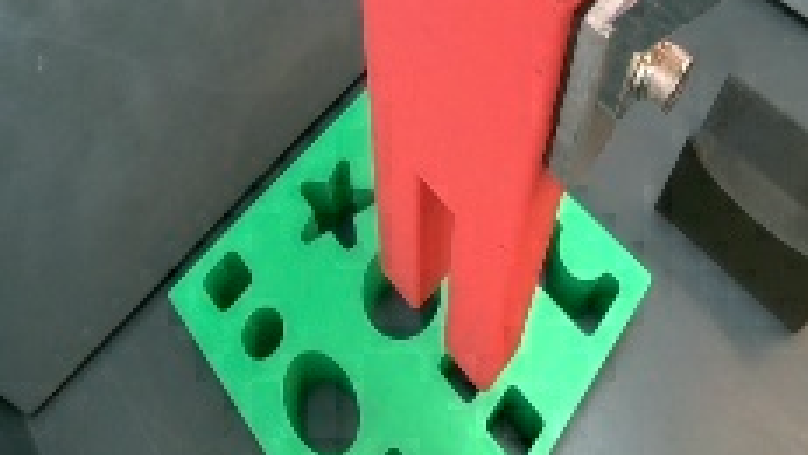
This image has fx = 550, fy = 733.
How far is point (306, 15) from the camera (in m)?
0.461
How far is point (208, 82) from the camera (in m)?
0.421
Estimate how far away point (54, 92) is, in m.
0.359
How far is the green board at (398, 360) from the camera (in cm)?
33.3
